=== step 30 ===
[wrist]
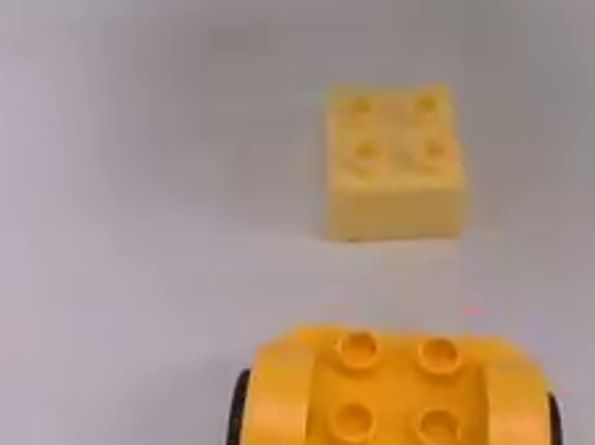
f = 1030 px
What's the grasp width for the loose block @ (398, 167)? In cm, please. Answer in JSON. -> {"answer_cm": 3.4}
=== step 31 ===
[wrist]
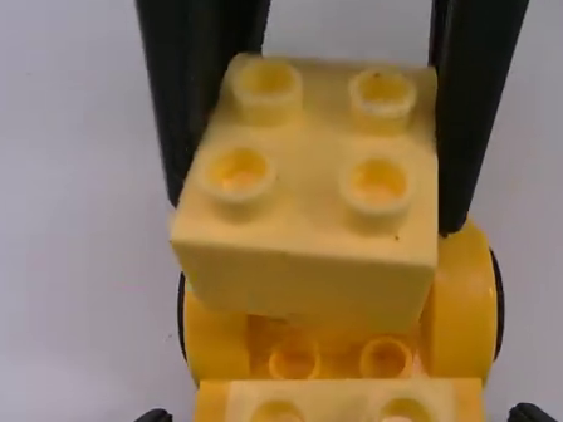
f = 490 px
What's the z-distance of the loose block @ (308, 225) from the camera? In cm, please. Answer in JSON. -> {"answer_cm": 6.1}
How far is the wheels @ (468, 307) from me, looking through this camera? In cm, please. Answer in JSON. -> {"answer_cm": 7.9}
